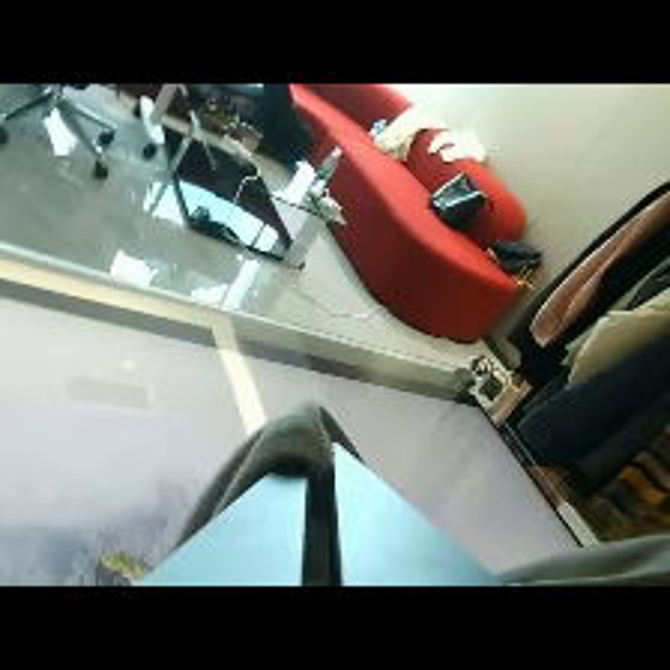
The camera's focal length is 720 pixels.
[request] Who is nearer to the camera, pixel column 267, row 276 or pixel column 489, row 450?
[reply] Looks like pixel column 489, row 450.
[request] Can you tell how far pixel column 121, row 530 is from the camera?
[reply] Somewhere near 0.749 m.
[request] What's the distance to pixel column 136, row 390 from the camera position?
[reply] 0.926 m from the camera.
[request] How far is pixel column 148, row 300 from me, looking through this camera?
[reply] 1.106 m, roughly.
